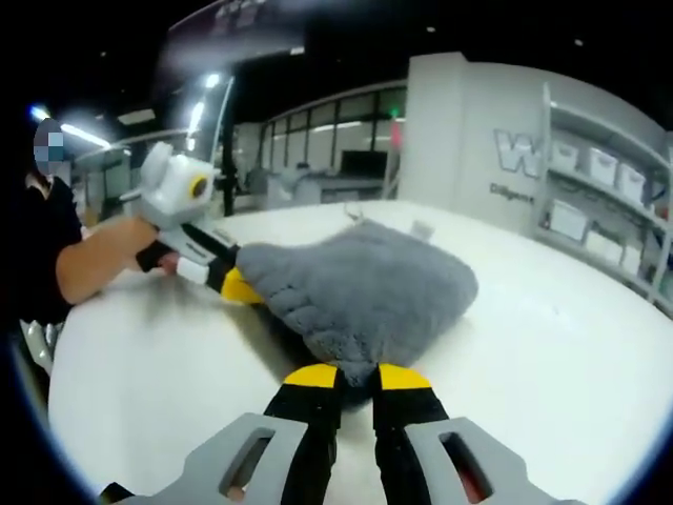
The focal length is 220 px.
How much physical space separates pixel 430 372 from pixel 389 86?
13.421ft

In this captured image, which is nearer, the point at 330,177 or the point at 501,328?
the point at 501,328

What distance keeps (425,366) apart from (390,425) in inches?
4.67

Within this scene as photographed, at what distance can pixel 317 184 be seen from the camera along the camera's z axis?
2.090 meters

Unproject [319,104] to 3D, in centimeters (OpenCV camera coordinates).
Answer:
(-66.0, -350.6, 401.9)

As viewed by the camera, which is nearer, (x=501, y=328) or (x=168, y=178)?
(x=168, y=178)

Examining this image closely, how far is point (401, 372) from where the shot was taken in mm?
95

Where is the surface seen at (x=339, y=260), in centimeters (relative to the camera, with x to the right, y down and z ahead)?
(-0.8, -0.2, 18.1)

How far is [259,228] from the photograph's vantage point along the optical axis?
18.21 inches

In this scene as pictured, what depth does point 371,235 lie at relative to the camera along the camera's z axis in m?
0.234

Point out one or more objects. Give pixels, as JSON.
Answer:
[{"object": "white table", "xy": [568, 348]}]

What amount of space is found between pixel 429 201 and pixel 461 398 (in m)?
2.685

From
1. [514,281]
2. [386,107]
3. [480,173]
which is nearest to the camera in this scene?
[514,281]

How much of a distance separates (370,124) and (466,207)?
2.383 meters

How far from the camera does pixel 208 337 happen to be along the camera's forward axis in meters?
0.166

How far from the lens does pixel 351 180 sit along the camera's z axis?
2336 millimetres

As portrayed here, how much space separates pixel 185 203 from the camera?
17.0 centimetres

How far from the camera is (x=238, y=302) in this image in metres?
0.218
